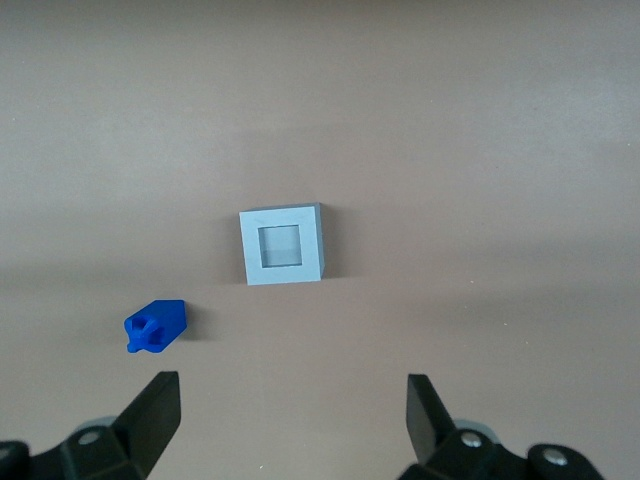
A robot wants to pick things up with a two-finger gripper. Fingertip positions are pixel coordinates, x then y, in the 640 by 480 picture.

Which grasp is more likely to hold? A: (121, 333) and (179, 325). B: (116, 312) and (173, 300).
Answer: A

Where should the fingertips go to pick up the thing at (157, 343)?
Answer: [[147, 299], [151, 359]]

